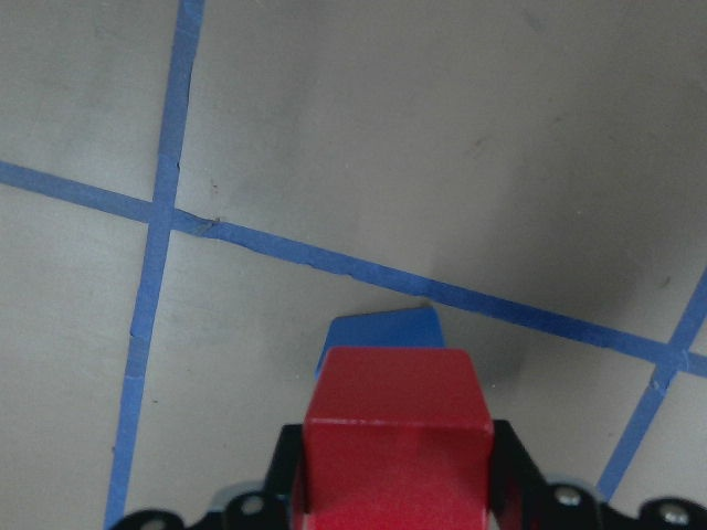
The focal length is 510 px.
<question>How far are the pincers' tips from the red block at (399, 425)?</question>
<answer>26 mm</answer>
